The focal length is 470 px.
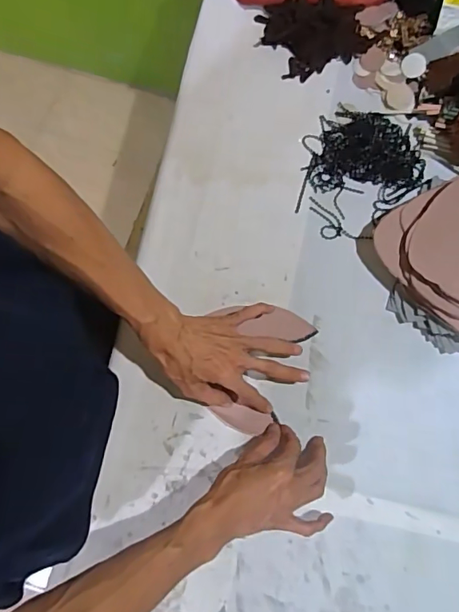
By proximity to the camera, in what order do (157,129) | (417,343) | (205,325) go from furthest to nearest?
(157,129), (417,343), (205,325)

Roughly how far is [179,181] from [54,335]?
337 mm

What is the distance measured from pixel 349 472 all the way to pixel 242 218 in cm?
35.8

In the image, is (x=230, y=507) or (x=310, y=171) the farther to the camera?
(x=310, y=171)

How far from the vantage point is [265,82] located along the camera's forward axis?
26.90 inches

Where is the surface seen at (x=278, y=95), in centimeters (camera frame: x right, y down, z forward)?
(7.5, -31.7, 68.1)

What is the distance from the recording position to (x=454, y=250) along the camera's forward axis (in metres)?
0.571

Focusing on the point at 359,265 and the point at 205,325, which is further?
the point at 359,265

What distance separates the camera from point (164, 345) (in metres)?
0.526

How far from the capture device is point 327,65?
0.688 metres

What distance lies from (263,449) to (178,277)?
0.814 feet

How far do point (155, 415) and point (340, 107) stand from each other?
511 millimetres

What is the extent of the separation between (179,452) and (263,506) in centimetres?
14.7

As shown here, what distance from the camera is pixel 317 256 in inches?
25.51

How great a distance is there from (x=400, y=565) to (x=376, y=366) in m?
0.234

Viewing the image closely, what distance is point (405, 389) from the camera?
616 millimetres

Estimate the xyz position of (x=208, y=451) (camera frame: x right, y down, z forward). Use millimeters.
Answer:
(-24, 180, 614)

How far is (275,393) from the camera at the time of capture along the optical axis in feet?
2.032

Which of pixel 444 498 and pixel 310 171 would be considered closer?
pixel 444 498

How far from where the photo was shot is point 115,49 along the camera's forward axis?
4.683 feet

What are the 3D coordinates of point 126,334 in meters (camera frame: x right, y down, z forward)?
(-0.131, 0.033, 0.630)

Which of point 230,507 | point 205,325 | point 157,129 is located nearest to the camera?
point 230,507

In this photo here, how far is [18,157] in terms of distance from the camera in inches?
14.24
